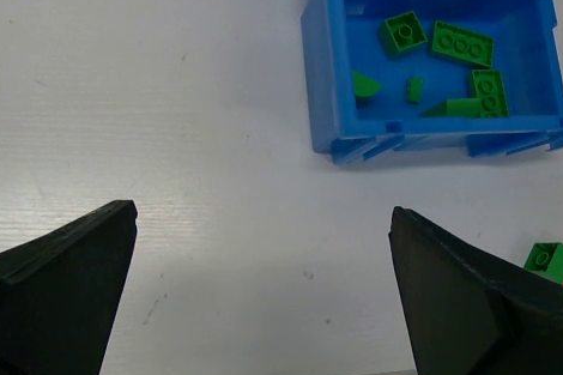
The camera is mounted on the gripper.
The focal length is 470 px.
(1) If this photo were printed as a transparency, would the tiny green brick at (416, 83) appear on the right or left when viewed face-up?
Solution: right
(2) Turning the photo upside down by spinning it 180 degrees, on which side would the small green brick at (455, 107) appear, left or right?
Solution: left
(3) From the wrist camera's view, on which side of the gripper, left or right, could another object sit without sharing the tiny green brick at (416, 83)'s side?
Solution: left
(4) Hit the green lego at (455, 43) from its right side, as seen in the image: would it move toward the picture's middle?
Solution: yes
